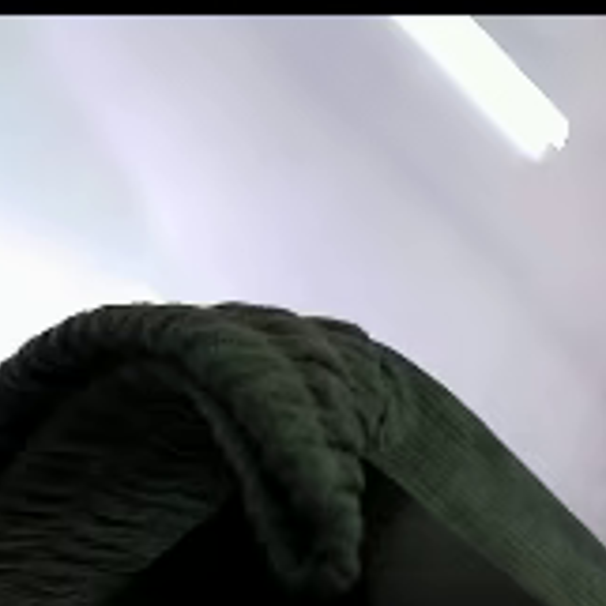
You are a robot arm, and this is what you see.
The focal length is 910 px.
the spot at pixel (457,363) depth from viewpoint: 65.6 centimetres.
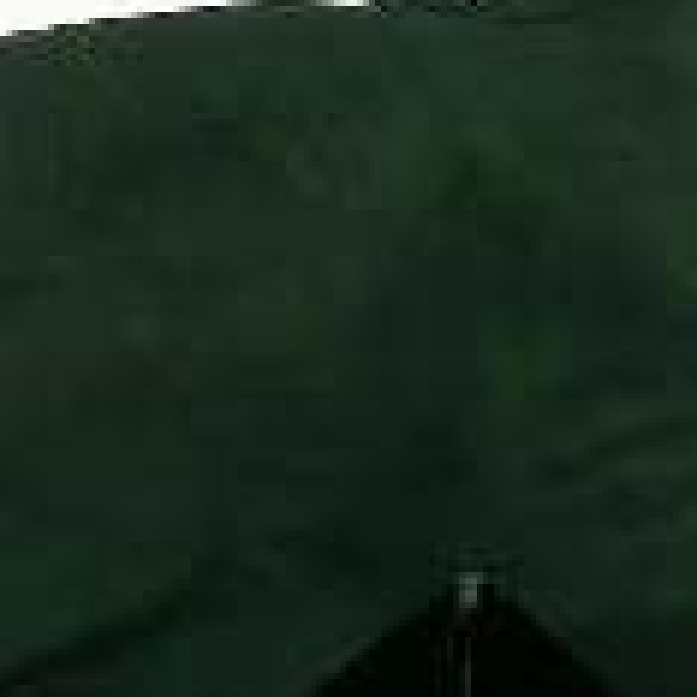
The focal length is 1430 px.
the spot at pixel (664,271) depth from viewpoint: 42.0 centimetres.
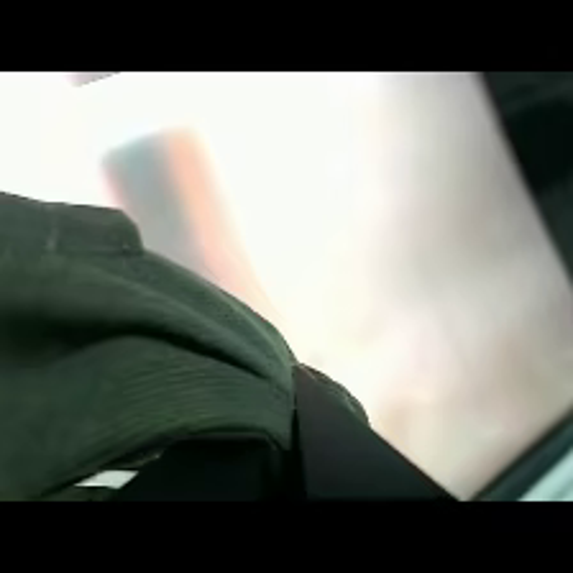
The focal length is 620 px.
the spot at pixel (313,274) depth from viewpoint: 42.2 centimetres.
